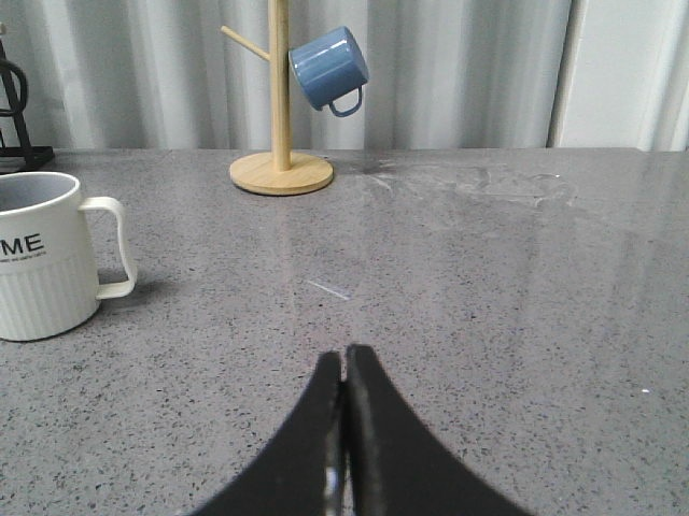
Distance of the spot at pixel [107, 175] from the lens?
I'd estimate 0.659 meters.
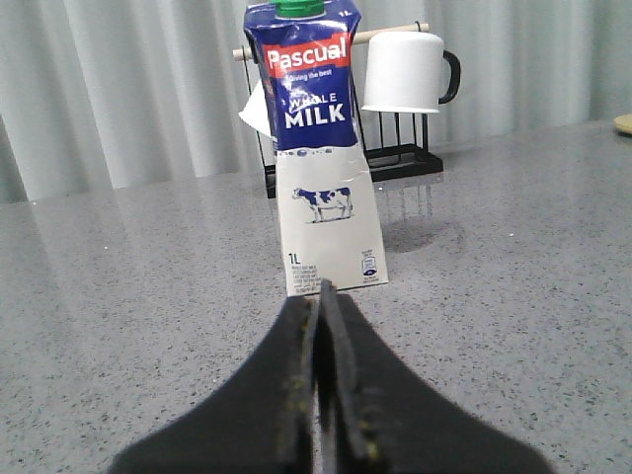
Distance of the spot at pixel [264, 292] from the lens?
I'd estimate 0.367 meters.
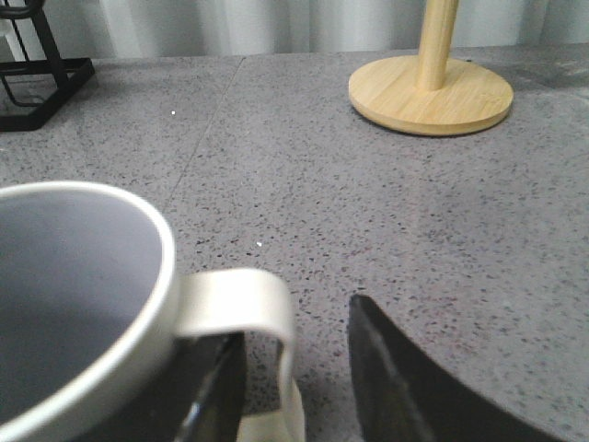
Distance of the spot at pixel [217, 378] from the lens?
I'd estimate 0.088 meters.
